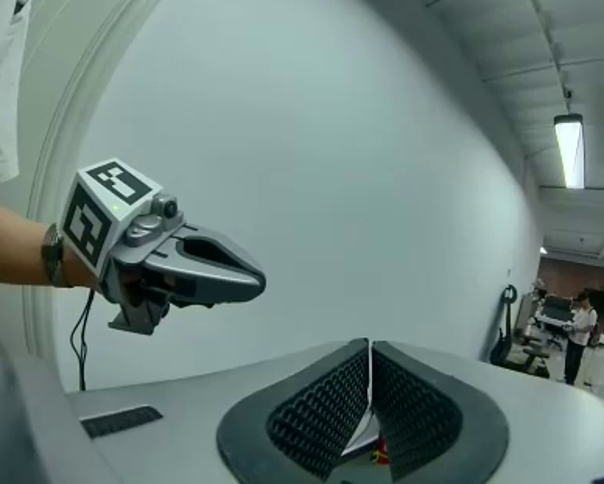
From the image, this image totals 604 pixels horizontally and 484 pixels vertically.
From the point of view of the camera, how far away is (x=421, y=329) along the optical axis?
45.88 inches

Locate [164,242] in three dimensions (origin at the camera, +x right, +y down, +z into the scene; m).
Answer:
(-0.129, 0.001, 0.217)

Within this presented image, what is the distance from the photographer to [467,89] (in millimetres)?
1059

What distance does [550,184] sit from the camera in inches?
76.93

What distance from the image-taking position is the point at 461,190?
1.151 m

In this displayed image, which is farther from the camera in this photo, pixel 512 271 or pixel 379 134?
pixel 512 271

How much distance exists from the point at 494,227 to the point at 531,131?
1075mm

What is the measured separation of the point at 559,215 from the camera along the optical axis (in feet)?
8.136

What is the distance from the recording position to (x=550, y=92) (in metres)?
0.859

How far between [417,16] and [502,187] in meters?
1.492

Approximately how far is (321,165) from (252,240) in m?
0.322

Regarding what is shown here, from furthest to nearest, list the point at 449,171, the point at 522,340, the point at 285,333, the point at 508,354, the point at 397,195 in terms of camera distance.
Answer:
the point at 522,340 > the point at 508,354 > the point at 449,171 > the point at 397,195 > the point at 285,333

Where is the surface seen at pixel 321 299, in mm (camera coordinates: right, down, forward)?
(65, 206, 839)

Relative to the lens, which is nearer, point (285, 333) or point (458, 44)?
point (285, 333)

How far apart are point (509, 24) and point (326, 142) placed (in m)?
1.333

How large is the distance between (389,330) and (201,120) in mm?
1106

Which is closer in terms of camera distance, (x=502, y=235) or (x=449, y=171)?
(x=449, y=171)

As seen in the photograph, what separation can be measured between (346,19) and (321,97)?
1.225ft

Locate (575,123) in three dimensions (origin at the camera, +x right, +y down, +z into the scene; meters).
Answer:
(1.577, -0.714, 0.680)

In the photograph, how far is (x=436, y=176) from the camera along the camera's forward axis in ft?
3.353

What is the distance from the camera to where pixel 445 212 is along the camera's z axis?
1107mm

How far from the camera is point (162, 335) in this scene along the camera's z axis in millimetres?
636

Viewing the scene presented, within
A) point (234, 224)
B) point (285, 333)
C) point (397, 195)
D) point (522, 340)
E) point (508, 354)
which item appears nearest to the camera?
point (234, 224)
